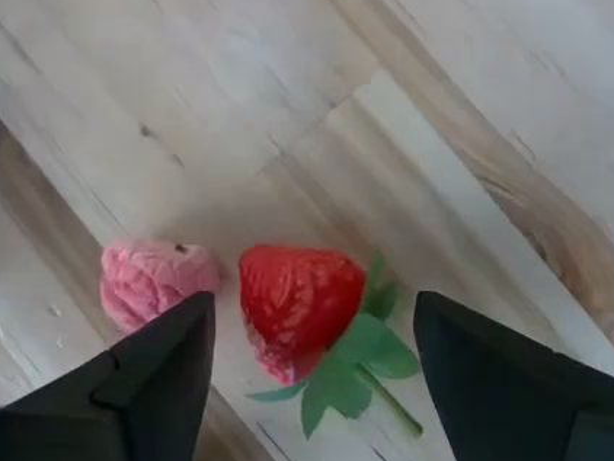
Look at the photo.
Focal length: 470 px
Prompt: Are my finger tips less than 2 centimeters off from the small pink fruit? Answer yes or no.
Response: no

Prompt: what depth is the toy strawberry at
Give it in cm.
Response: 9

